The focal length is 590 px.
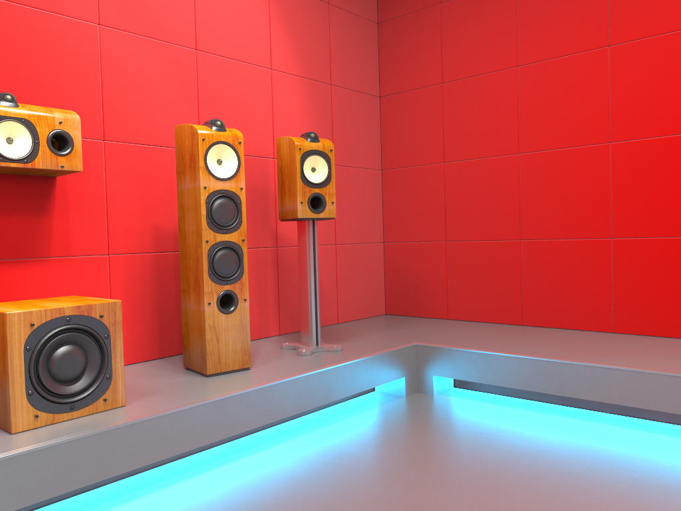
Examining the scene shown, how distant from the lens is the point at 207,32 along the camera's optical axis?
2.98 m

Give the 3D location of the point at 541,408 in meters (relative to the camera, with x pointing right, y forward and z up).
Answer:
(0.91, 2.67, -0.69)

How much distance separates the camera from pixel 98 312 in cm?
192

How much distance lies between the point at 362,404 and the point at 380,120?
207cm

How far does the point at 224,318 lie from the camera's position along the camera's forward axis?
242 cm

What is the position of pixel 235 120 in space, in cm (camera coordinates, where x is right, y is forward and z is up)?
(-55, 312, 72)

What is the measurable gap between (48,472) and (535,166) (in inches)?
110

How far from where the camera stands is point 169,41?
2820mm

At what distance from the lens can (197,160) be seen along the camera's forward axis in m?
2.36

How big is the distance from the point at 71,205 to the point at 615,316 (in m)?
2.70

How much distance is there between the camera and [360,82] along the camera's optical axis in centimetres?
390

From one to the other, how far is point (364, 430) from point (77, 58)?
1969 mm

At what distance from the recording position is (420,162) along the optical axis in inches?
152

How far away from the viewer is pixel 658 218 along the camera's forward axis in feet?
9.67

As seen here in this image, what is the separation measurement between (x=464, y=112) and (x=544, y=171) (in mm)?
648

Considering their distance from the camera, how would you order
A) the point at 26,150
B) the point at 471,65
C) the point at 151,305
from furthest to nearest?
the point at 471,65 → the point at 151,305 → the point at 26,150

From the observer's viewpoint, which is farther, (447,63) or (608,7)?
(447,63)

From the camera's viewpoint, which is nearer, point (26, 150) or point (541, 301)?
point (26, 150)

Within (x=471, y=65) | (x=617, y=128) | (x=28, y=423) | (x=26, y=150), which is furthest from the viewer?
(x=471, y=65)

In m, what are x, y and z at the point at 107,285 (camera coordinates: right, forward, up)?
(-1.02, 2.59, -0.13)

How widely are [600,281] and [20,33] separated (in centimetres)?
295

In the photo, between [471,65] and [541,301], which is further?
[471,65]

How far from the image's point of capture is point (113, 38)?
2.61m
